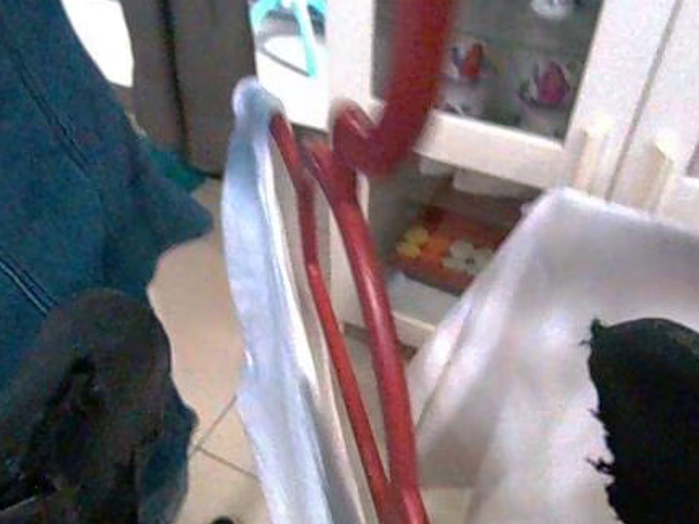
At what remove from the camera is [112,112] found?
1.293 feet

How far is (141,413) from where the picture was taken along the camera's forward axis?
0.277 feet

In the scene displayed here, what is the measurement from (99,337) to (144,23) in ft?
4.046

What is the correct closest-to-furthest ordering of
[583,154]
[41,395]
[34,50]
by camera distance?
[41,395]
[34,50]
[583,154]

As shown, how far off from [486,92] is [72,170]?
0.551m

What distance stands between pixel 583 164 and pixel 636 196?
6.9 centimetres

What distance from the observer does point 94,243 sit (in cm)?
35.9

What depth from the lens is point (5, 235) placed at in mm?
296

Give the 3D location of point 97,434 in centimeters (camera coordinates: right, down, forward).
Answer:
(-2.9, 2.0, 7.4)

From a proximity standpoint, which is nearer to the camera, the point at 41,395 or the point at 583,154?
the point at 41,395

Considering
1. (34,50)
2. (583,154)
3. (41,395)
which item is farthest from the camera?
(583,154)

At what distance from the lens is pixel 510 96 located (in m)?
0.764

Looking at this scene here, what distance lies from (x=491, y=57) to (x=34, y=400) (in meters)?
0.757

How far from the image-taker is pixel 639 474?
0.288 ft

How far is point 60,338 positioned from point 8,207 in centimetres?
25.4

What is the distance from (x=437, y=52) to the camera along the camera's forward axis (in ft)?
0.314

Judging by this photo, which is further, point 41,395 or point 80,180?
point 80,180

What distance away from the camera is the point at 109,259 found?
1.266ft

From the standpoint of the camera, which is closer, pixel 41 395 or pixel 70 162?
pixel 41 395

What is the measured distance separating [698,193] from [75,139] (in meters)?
0.614

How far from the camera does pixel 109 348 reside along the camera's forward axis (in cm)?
8.1

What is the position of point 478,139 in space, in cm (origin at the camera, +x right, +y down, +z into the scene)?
(15.1, -14.4, 77.9)

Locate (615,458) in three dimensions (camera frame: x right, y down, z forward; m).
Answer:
(0.039, 0.029, 0.096)
